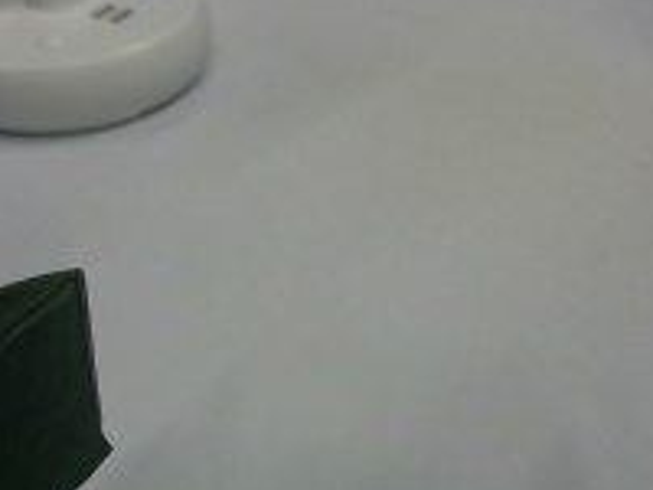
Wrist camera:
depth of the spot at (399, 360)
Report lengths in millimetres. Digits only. 191
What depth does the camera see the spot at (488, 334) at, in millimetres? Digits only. 198
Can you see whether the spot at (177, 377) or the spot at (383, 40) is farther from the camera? spot at (383, 40)
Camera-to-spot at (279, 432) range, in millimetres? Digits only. 173
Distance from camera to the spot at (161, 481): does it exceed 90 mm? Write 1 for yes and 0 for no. 1
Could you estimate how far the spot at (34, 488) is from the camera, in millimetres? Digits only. 78
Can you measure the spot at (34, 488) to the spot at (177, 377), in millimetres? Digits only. 108
